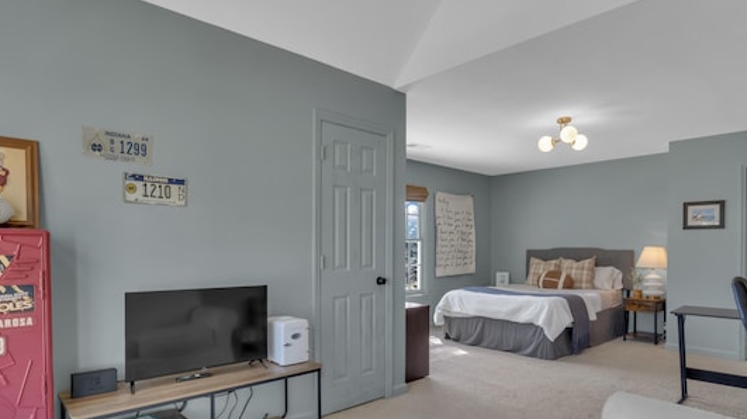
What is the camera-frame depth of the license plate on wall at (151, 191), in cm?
249.3
